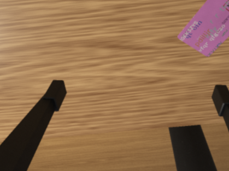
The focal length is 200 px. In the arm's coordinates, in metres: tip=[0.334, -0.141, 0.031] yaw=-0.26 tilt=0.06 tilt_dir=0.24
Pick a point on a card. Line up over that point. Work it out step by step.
Card: pixel (219, 16)
Where the gripper would land: (135, 18)
Gap right in the image ≈ 0.098 m
Gap up in the image ≈ 0.003 m
Image right, in the arm's axes = (cos(yaw), sin(yaw)) = (cos(-0.26), sin(-0.26)) = (0.966, -0.257)
Image up, in the arm's axes = (-sin(yaw), cos(yaw)) = (0.257, 0.966)
Move = gap right · image right + gap up · image up = 0.098 · (0.966, -0.257) + 0.003 · (0.257, 0.966) = (0.095, -0.022) m
Goal = tip + move = (0.334, -0.141) + (0.095, -0.022) = (0.429, -0.163) m
Distance to move = √(0.095² + (-0.022)²) = 0.098 m
Lined up before moving (within 0.02 m)? 0.098 ≥ 0.02, so no
